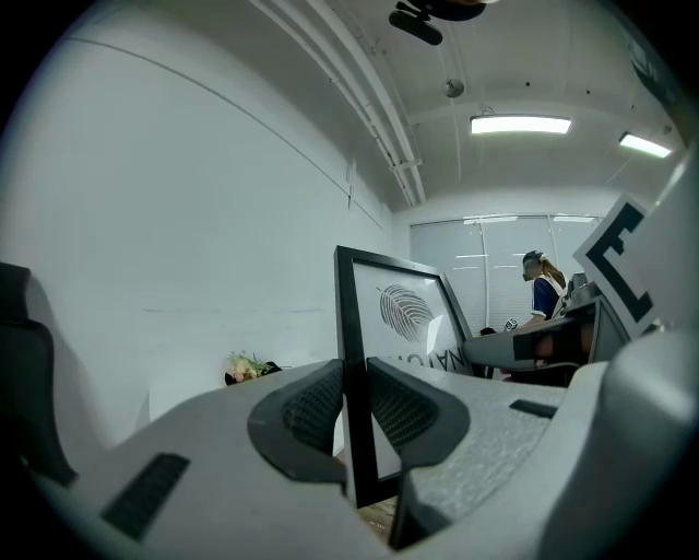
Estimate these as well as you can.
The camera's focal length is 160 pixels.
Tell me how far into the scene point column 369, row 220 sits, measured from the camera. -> 1.95 meters
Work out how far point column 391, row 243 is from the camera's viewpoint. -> 2.64 meters
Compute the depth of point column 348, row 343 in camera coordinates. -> 0.12 meters
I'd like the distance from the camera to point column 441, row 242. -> 2.30 meters
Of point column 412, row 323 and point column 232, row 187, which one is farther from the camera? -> point column 232, row 187
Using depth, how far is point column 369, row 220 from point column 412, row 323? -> 1.96 meters
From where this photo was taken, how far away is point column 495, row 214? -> 1.87 meters
